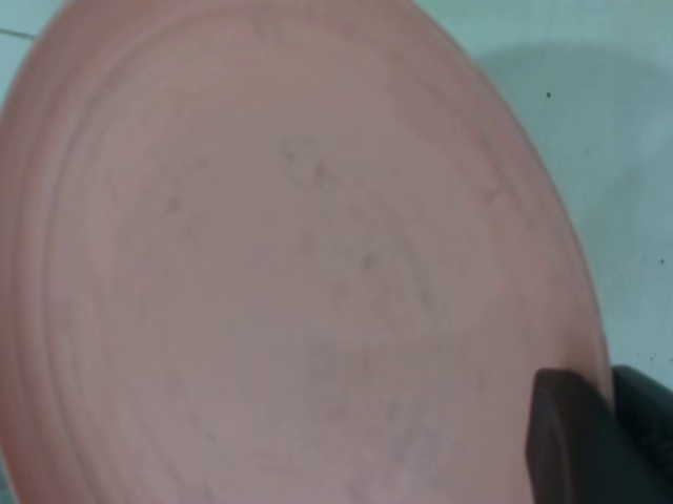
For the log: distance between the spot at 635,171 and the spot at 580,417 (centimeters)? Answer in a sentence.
The spot at 635,171 and the spot at 580,417 are 17.4 cm apart.
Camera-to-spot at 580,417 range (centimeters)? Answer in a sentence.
The photo places the spot at 580,417 at a depth of 10.5 cm.
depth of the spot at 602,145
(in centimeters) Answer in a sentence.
Relative to the camera, the spot at 602,145 sits at a depth of 25.7 cm.
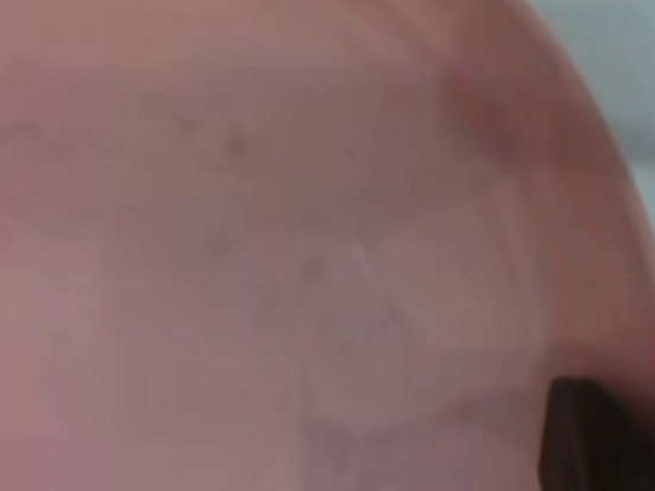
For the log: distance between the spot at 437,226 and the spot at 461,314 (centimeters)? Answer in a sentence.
The spot at 437,226 and the spot at 461,314 are 1.6 cm apart.
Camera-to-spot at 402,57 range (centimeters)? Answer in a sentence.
The photo places the spot at 402,57 at a depth of 12.4 cm.
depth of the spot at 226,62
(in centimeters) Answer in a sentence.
Relative to the camera, the spot at 226,62 sits at a depth of 12.9 cm.
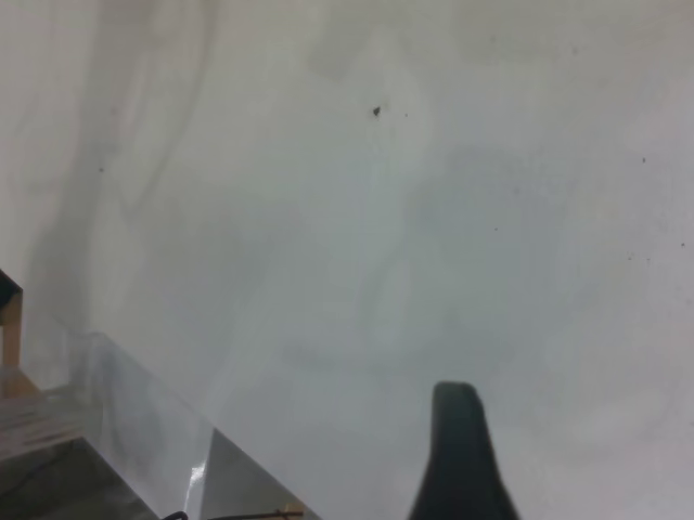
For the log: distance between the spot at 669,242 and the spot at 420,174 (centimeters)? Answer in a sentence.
The spot at 669,242 and the spot at 420,174 are 11.6 cm apart.
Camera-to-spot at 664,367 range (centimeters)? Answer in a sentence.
The photo places the spot at 664,367 at a depth of 25.3 cm.
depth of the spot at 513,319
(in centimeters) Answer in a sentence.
Relative to the camera, the spot at 513,319 sits at a depth of 29.3 cm.
